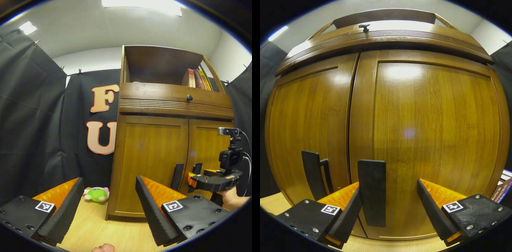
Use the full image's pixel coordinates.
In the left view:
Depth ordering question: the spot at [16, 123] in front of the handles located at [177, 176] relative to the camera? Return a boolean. false
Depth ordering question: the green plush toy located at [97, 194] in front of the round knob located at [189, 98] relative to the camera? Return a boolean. false
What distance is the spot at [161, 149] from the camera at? Estimated at 38.9 cm.
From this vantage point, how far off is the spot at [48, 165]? Looks like 70.9 cm.
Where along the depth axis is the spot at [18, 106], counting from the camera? Somewhere near 42.7 cm.
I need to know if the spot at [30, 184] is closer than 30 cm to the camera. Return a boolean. false
